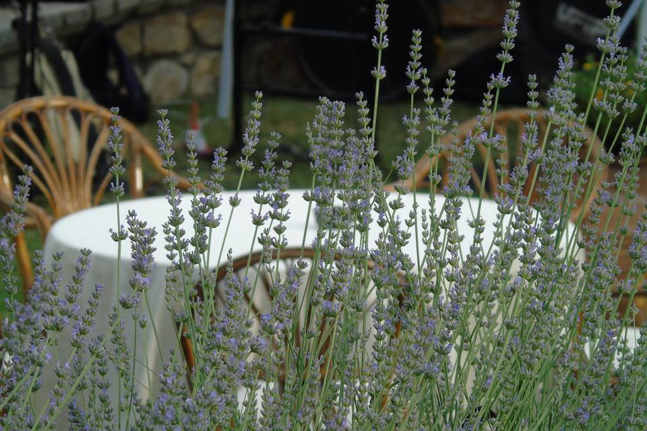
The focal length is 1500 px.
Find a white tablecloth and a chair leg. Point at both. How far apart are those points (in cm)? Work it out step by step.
White tablecloth: pixel (236, 241), depth ≈ 349.6 cm
Chair leg: pixel (24, 264), depth ≈ 379.9 cm
Difference in the image plane ≈ 55.8 cm
Depth difference = 379.9 − 349.6 = 30.3 cm
Total distance = √(difference in the image plane² + depth difference²) = √(55.8² + 30.3²) = 63.5 cm
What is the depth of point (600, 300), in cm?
256.7
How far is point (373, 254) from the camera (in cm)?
250.3
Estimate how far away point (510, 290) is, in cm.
251.9
